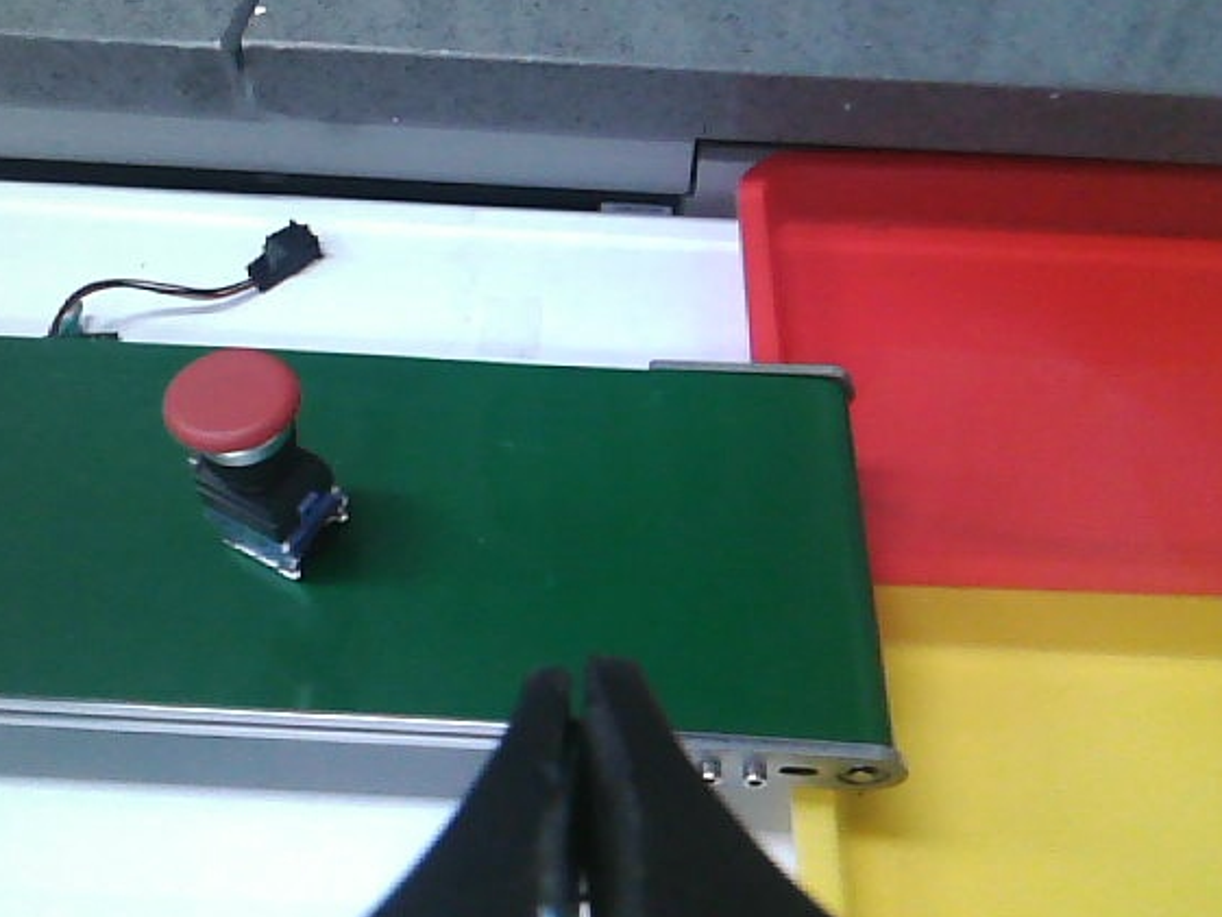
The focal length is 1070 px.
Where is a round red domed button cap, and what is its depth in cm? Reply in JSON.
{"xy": [234, 399], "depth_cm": 30.9}
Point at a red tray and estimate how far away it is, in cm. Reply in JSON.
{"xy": [1051, 329], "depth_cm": 52.3}
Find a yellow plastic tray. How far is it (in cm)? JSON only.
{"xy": [1074, 841], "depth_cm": 37.6}
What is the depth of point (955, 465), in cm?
47.1
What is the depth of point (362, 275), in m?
0.54
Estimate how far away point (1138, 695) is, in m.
0.41
